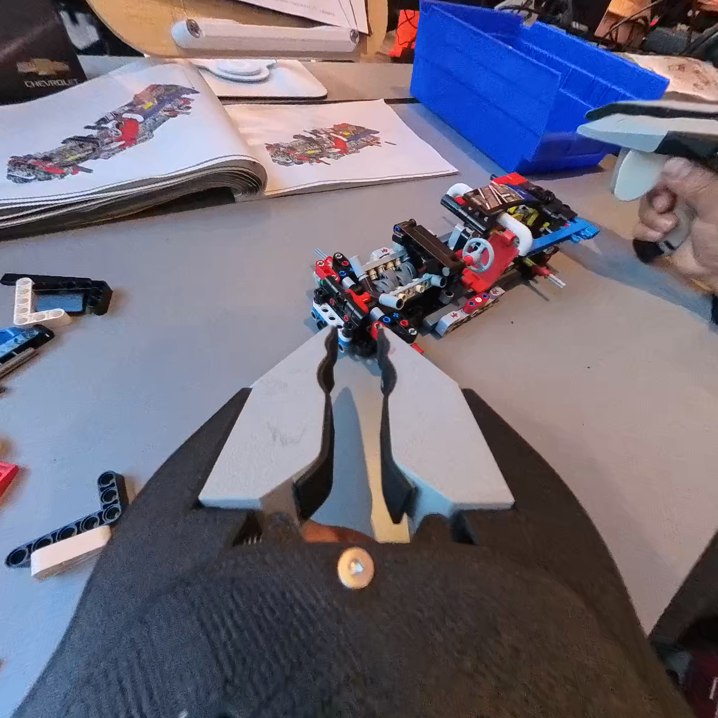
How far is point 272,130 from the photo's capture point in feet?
1.139

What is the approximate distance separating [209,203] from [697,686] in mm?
498

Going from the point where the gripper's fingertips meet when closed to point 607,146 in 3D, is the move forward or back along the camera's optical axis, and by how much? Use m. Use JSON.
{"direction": "forward", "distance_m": 0.251}

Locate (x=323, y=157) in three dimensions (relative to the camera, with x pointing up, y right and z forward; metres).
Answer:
(0.225, -0.039, 0.336)

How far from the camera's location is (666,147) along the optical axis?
0.779 ft

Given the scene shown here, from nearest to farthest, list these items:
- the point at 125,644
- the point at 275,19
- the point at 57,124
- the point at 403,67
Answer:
the point at 125,644
the point at 57,124
the point at 275,19
the point at 403,67

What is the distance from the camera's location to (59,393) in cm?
16.3

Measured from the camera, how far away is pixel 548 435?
0.195 meters

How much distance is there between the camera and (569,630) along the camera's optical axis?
0.143ft

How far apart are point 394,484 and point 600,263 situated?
36.7 cm

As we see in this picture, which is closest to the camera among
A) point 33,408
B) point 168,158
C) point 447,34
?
point 33,408

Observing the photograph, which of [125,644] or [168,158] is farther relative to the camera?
[168,158]

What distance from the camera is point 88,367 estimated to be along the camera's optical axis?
0.567ft

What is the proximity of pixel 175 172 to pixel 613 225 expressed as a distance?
1.535 feet

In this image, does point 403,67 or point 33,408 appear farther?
point 403,67

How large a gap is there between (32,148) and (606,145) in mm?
633

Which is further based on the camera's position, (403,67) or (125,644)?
(403,67)

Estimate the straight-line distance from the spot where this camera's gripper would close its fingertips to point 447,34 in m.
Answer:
0.500

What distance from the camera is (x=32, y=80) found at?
31.0 centimetres

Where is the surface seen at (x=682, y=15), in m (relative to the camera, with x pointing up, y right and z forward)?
(2.635, 2.480, 2.308)

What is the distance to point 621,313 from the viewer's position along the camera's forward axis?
0.274 meters

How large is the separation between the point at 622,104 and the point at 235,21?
15.26 inches

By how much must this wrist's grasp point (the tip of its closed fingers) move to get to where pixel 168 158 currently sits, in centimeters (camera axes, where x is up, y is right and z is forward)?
(14.9, -15.6, 9.4)

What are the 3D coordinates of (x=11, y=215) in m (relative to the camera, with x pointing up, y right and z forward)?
(0.098, -0.237, 0.206)

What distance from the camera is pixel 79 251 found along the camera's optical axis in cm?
21.8

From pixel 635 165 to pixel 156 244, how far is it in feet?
1.324

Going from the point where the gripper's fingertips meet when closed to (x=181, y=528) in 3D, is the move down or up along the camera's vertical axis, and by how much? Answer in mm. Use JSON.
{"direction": "down", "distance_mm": 48}
